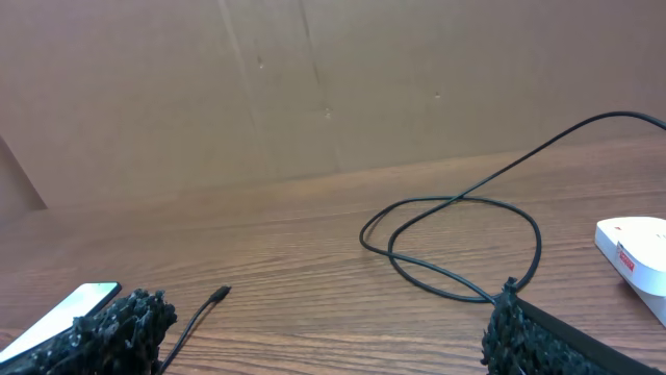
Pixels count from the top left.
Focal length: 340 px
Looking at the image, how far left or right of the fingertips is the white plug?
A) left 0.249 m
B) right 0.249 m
B) right 0.249 m
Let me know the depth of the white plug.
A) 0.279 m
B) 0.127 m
A) 0.279 m
